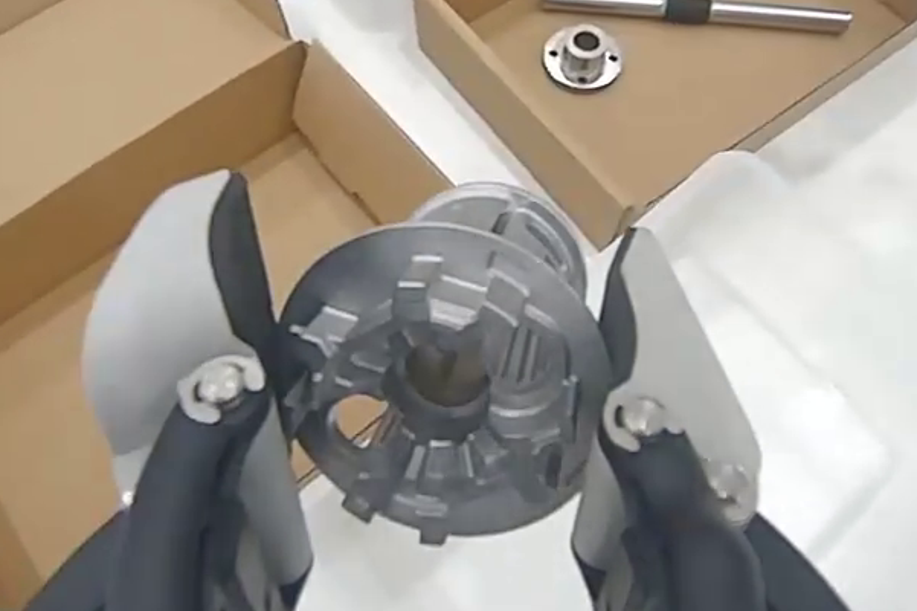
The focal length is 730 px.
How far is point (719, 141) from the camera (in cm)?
48.6
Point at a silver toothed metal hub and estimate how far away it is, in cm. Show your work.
Pixel: (446, 381)
Edge pixels: (406, 221), (481, 533)
Apparent span = sqrt((481 - 406)**2 + (533 - 221)**2) = 321 px
Physical span ~ 5.7 cm
Distance = focal length * physical span / apparent span = 730 * 5.7 / 321 = 13.0 cm
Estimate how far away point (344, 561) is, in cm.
39.3
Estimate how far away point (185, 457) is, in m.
0.09
